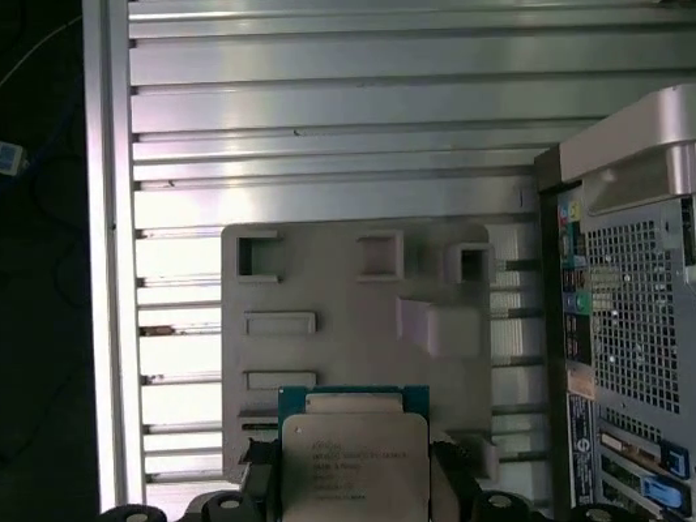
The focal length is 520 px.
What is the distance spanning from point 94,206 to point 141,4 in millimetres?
174

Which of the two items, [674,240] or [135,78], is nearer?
[674,240]

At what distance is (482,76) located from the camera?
44.1 cm

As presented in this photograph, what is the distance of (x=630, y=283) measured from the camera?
1.096 feet

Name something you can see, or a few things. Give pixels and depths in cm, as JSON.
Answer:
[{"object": "grey tray", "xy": [338, 273], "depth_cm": 41.9}, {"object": "open computer case", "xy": [652, 285], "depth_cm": 31.2}, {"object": "slatted metal table", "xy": [325, 63], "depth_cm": 43.2}, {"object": "cpu", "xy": [351, 480], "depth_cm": 14.9}]

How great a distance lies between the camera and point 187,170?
420 millimetres

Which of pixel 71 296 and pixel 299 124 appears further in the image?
pixel 71 296

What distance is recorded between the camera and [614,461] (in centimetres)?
38.8

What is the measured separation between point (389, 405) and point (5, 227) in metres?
1.323

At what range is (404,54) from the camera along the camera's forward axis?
0.437 m

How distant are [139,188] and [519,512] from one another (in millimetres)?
394

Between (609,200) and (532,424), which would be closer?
(609,200)

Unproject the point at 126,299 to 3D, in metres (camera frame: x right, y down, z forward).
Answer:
(-0.181, 0.031, 0.412)

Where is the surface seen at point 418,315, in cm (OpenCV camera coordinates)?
(4.7, 3.7, 35.3)

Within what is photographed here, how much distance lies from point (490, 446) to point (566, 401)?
0.077 metres

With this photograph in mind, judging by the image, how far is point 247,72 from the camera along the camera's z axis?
427 mm

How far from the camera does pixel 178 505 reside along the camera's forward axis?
0.409 metres

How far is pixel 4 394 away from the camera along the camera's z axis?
1.176m
